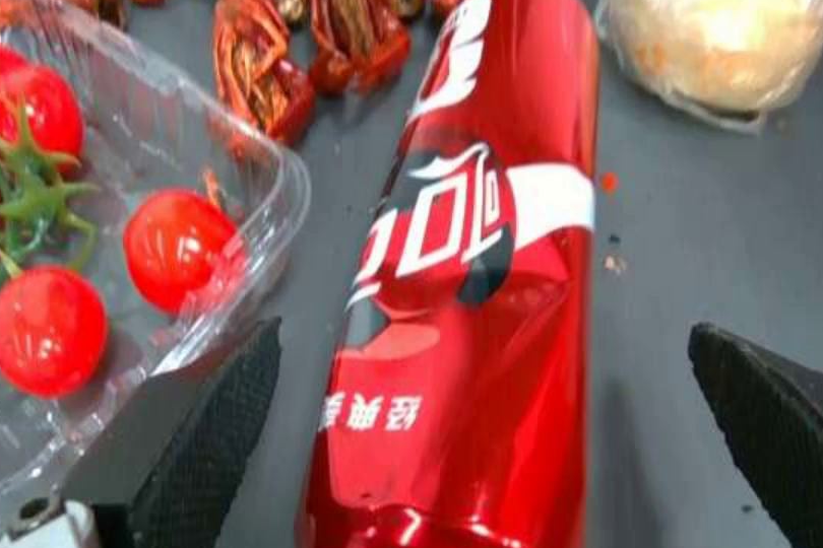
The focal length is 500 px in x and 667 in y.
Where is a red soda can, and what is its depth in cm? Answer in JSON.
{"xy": [441, 517], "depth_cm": 7.8}
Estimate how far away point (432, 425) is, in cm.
8.6
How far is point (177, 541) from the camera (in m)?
0.079
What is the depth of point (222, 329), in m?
0.131
